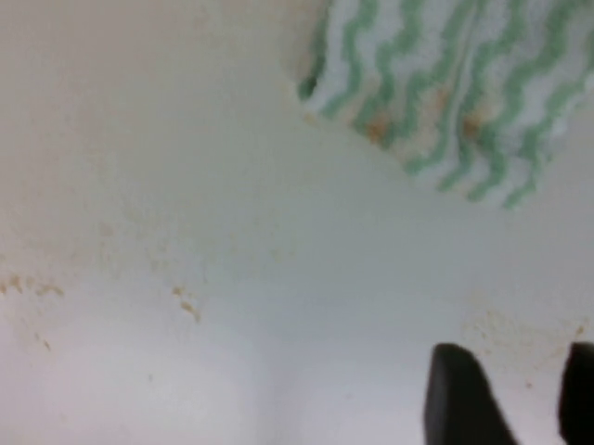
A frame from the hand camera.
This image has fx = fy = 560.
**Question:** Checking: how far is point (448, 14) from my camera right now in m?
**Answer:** Approx. 0.212 meters.

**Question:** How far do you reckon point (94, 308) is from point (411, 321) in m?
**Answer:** Approx. 0.142 meters.

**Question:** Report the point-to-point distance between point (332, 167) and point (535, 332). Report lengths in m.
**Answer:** Approx. 0.126 meters.

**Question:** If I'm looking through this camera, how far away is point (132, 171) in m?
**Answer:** Approx. 0.226 meters.

